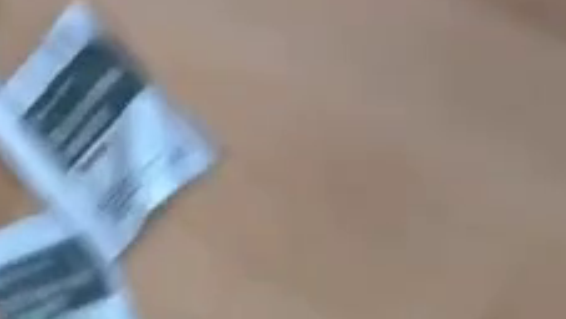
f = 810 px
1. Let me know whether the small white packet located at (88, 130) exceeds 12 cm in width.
no
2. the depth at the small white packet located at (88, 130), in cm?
Around 22.1 cm.
